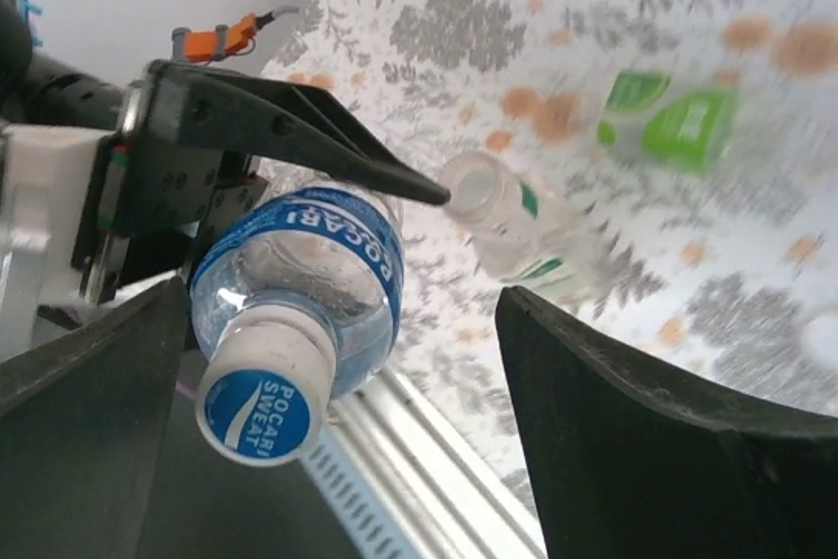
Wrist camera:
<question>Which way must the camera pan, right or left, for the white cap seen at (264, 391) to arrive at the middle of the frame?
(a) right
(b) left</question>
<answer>b</answer>
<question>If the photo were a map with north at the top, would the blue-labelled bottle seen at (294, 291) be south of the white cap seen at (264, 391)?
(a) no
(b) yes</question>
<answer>a</answer>
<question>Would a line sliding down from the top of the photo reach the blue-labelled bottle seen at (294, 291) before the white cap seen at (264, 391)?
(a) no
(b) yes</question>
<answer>b</answer>
